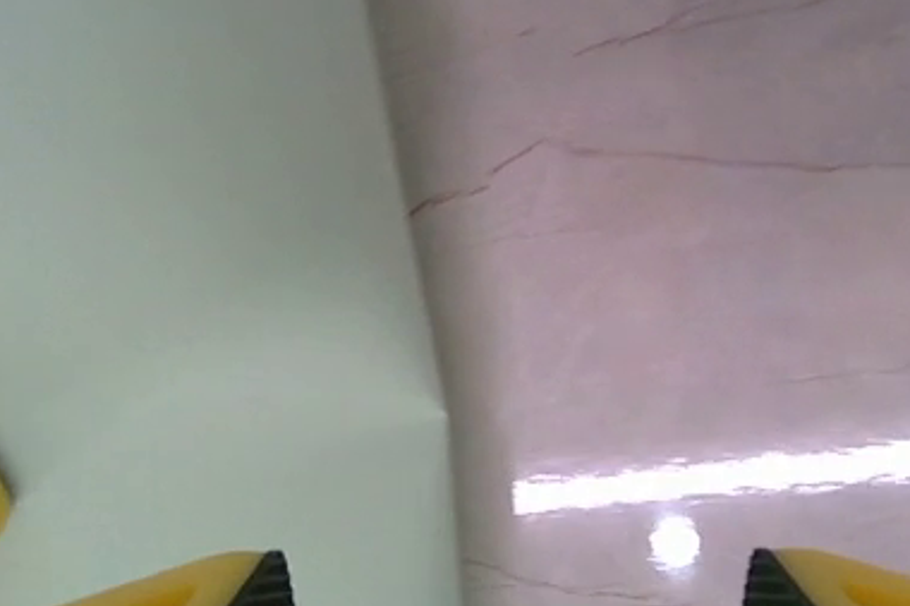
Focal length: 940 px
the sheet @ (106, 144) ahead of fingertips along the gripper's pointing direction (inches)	2.3
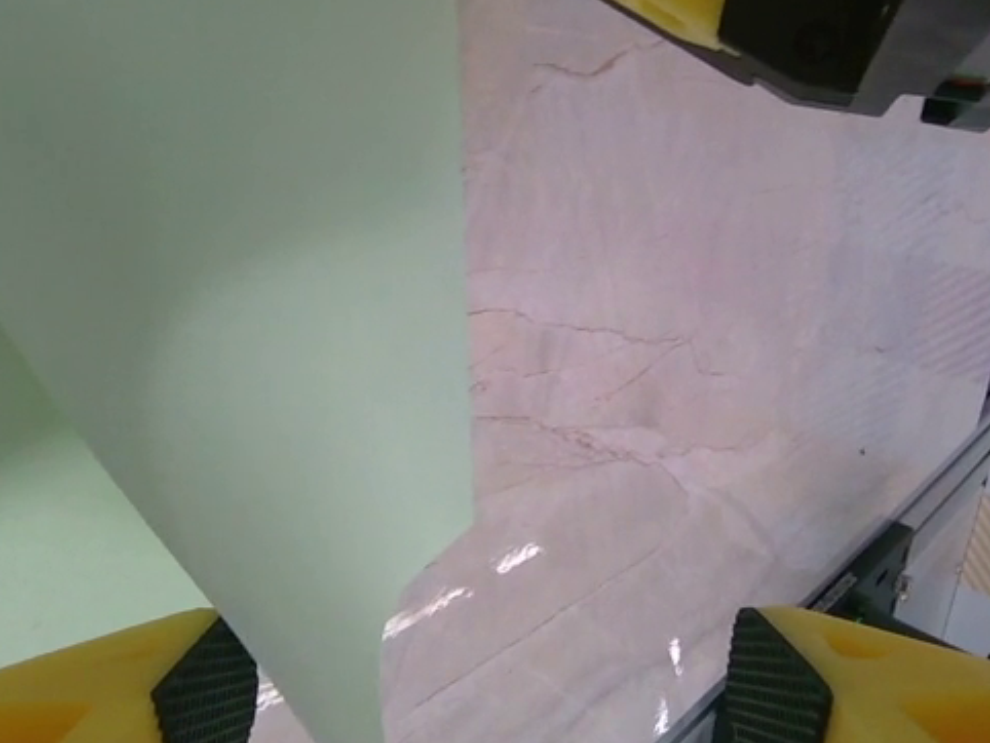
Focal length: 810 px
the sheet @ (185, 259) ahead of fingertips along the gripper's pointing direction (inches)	1.7
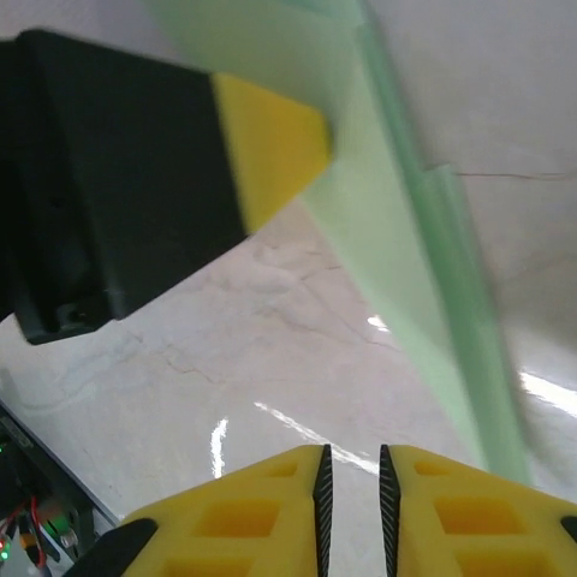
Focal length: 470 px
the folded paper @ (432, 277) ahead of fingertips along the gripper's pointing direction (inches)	1.9
